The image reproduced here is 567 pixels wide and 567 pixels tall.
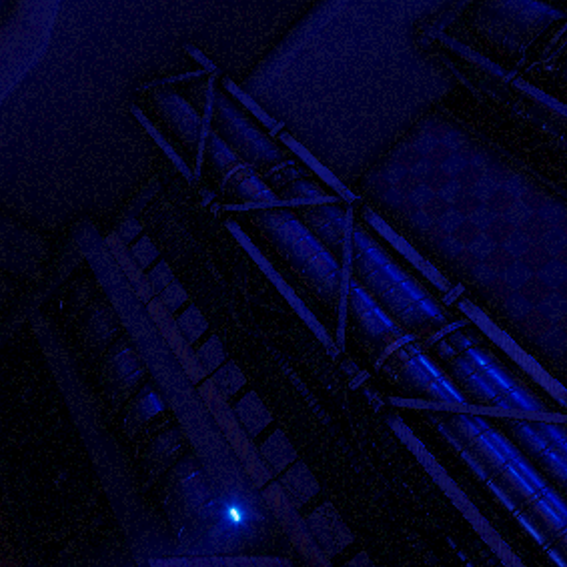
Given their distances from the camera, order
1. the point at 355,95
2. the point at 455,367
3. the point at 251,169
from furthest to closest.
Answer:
the point at 355,95, the point at 251,169, the point at 455,367

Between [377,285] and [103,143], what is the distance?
320 inches

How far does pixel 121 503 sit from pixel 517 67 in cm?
1265

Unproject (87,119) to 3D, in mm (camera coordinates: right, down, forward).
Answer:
(-4726, -3918, 14893)

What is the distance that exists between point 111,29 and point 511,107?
933 centimetres

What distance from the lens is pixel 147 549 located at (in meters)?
12.3

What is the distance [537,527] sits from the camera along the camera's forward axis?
8440mm

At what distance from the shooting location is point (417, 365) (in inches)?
387

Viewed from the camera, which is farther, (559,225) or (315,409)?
(559,225)

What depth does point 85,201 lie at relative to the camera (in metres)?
16.4

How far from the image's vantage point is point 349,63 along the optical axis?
16.3 m

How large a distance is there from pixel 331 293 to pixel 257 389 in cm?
292

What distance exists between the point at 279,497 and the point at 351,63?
1067 cm

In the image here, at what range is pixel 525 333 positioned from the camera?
14.0 metres

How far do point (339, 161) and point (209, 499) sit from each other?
9135 mm

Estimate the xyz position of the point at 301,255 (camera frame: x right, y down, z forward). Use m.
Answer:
(0.27, -0.50, 11.43)

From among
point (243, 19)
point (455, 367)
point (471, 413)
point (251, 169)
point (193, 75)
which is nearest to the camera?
point (471, 413)

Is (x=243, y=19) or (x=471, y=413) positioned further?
(x=243, y=19)

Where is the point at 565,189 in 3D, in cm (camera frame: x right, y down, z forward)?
(635, -215, 1538)

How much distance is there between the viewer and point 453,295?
990cm

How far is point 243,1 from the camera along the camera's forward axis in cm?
1525

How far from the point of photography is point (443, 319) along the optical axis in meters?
11.0

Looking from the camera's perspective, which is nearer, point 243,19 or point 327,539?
point 327,539
